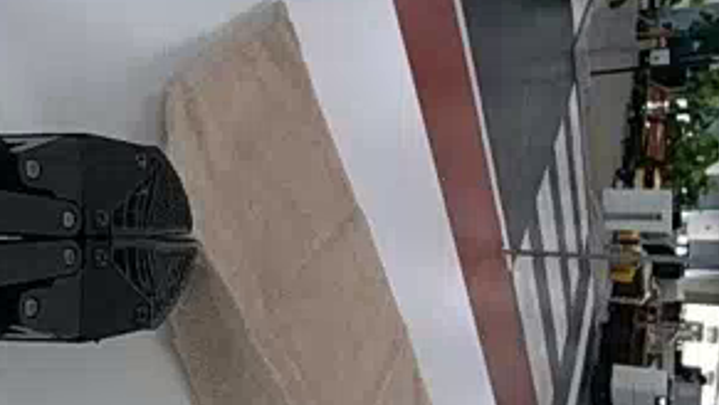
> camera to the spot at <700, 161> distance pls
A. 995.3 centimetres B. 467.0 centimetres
A
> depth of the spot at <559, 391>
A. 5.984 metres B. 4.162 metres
A
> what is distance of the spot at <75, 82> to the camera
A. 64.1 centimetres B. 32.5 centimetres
B
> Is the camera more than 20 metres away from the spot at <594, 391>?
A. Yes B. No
B
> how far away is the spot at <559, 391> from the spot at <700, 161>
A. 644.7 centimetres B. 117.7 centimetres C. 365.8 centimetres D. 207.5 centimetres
A
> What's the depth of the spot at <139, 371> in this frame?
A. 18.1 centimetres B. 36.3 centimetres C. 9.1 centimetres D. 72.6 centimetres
B
